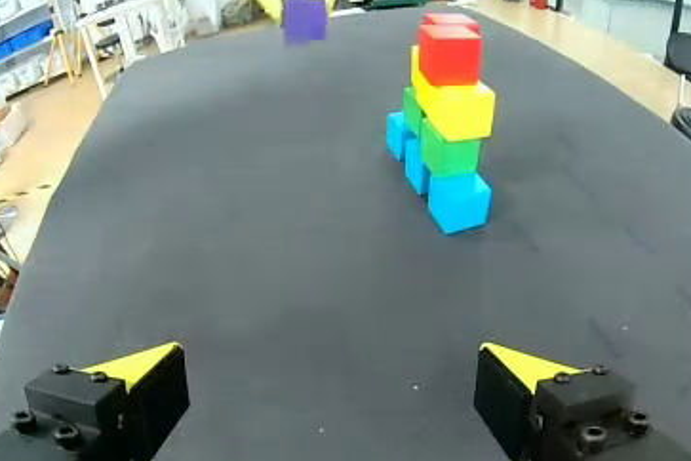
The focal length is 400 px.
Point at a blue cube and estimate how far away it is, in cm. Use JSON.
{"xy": [461, 195], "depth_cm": 24.3}
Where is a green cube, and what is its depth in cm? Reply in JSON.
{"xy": [450, 157], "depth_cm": 24.0}
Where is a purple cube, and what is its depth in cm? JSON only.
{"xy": [305, 18], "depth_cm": 25.3}
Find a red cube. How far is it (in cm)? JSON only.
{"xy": [450, 50], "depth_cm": 21.1}
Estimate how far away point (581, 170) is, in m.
0.296
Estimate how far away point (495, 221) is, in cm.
26.1
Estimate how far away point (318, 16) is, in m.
0.253
